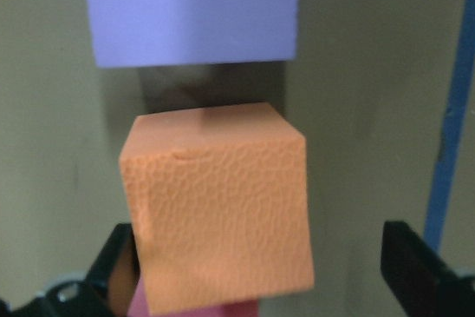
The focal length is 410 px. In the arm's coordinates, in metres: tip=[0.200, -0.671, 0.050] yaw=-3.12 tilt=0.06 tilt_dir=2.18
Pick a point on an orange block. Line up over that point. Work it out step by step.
Orange block: at (215, 176)
Spot straight below the gripper: (259, 230)
Error right in the picture ≈ -0.015 m
Error up in the picture ≈ 0.031 m
Picture right, in the arm's axes = (cos(yaw), sin(yaw)) = (cos(-3.12), sin(-3.12)) = (-1.000, -0.022)
Picture up, in the arm's axes = (-sin(yaw), cos(yaw)) = (0.022, -1.000)
Move = error right * picture right + error up * picture up = -0.015 * (-1.000, -0.022) + 0.031 * (0.022, -1.000) = (0.016, -0.031) m
New position = tip + move = (0.200, -0.671) + (0.016, -0.031) = (0.216, -0.702) m
Length of the move = sqrt(0.016^2 + (-0.031)^2) = 0.035 m
Lined up before the move (within 0.02 m)? 0.035 >= 0.02, so no
